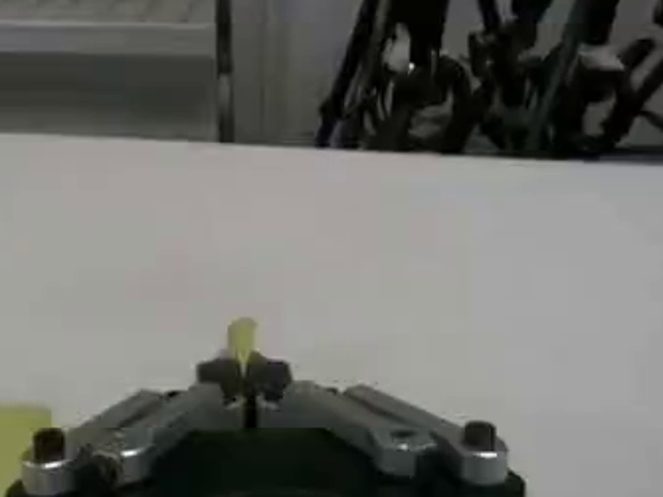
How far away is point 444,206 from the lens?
363 mm

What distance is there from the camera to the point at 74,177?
0.363 m

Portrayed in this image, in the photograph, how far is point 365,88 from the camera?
94.2 centimetres

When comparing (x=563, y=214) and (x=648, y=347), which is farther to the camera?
(x=563, y=214)

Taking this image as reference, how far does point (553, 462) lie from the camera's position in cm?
23.1

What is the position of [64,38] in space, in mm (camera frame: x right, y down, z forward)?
(-345, -272, 800)

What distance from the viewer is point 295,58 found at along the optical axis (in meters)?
1.321

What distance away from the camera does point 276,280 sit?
0.300m

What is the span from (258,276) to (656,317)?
0.169m

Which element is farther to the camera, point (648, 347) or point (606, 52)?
point (606, 52)

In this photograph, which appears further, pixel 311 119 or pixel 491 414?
pixel 311 119

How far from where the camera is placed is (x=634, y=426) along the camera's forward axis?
248 millimetres

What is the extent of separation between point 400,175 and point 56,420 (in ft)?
0.786

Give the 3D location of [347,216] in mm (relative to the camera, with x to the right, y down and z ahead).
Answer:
(7, -17, 348)

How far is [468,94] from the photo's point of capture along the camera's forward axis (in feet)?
3.250

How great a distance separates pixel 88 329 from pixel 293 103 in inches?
45.28

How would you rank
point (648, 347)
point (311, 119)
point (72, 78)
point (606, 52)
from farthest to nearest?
point (311, 119), point (72, 78), point (606, 52), point (648, 347)

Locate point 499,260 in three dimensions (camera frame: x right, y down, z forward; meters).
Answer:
(0.077, 0.005, 0.326)

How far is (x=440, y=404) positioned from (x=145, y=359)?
11.2cm

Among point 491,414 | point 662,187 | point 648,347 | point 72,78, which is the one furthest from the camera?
point 72,78

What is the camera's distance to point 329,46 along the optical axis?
130.6 cm

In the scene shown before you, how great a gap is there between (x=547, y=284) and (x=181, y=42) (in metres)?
0.622

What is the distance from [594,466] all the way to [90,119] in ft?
3.909
